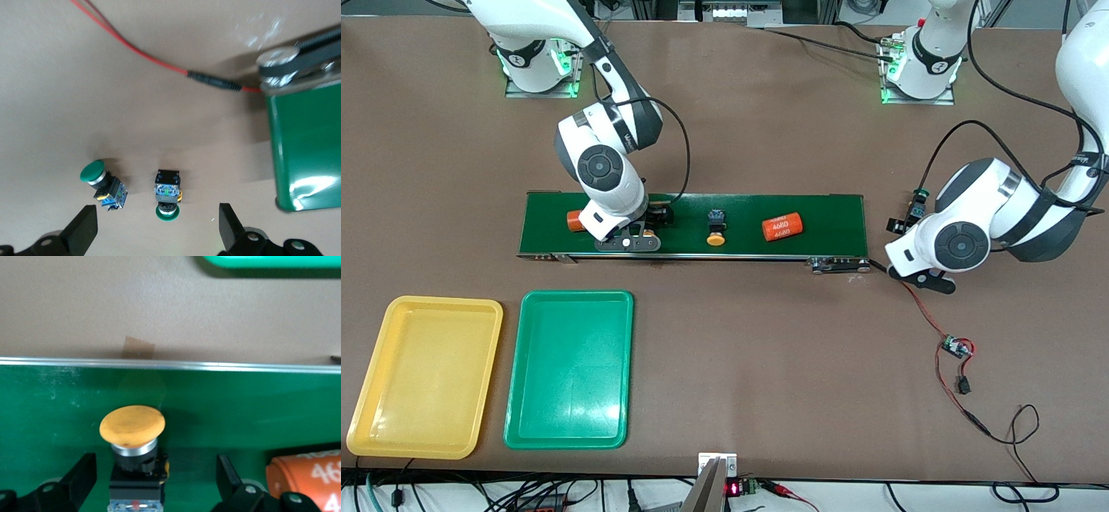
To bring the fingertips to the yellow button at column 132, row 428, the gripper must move 1.5 centimeters left, 3.6 centimeters up and 2.8 centimeters back.
